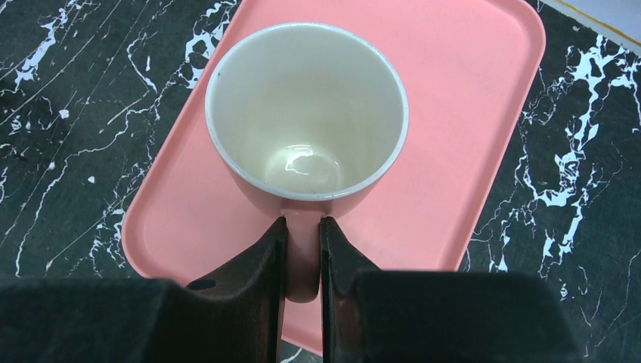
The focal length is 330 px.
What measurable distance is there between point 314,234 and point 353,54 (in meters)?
0.08

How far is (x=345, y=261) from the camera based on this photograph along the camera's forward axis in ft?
0.30

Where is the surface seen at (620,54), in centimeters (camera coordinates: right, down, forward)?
(25.9, -11.3, 28.1)

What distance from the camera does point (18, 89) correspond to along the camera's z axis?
21.8cm

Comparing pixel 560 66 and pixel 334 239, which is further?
pixel 560 66

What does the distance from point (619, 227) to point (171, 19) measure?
1.275ft

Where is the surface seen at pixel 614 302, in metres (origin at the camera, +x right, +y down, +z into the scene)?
(0.237, 0.095, 0.262)

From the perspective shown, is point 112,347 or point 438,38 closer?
point 112,347

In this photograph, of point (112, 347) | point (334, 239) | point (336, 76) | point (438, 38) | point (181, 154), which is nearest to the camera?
point (112, 347)

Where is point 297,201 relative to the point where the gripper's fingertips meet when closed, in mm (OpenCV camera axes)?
(-1, -11, -26)

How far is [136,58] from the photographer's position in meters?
0.23

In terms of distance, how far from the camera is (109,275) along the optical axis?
217 millimetres

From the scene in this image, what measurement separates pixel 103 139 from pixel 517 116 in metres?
0.30

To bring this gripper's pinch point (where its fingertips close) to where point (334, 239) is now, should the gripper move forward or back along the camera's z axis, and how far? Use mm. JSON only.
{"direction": "back", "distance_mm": 38}

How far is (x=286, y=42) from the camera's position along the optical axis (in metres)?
0.14

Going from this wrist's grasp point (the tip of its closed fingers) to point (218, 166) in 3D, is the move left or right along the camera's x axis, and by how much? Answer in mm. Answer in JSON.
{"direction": "left", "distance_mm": 64}

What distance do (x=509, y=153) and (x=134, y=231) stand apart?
0.28m

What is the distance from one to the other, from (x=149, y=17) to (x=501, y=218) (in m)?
0.30

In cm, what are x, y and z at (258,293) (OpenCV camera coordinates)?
(-1.3, 2.3, 6.9)

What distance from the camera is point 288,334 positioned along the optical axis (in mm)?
223

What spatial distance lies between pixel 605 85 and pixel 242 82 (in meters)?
0.31

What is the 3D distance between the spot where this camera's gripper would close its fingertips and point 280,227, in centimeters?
2.5

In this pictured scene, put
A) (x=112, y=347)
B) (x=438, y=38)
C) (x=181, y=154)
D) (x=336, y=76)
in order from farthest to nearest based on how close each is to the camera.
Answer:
(x=438, y=38) > (x=181, y=154) > (x=336, y=76) > (x=112, y=347)

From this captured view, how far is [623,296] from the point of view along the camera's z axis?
0.26m

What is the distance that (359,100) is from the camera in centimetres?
14.7

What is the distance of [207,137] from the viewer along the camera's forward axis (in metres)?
0.23
